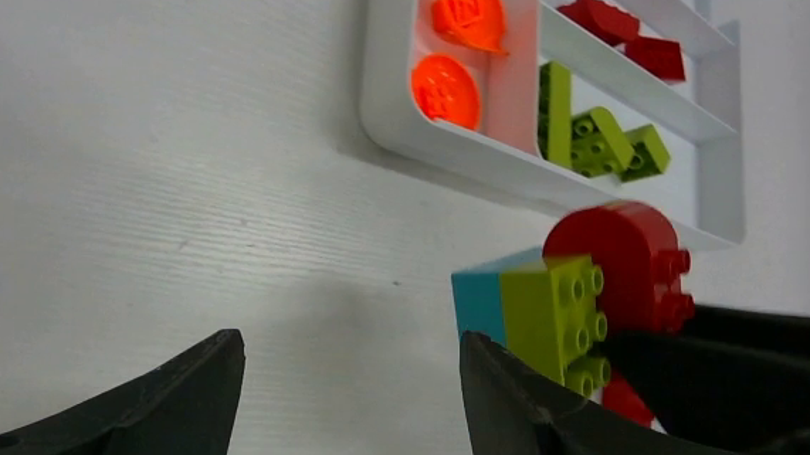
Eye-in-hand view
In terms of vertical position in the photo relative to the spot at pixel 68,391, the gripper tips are further up.
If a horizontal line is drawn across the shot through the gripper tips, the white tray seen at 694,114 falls above it.
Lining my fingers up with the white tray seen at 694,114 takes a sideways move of 25.4 cm to the right.
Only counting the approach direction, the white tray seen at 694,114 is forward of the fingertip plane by 29.2 cm.
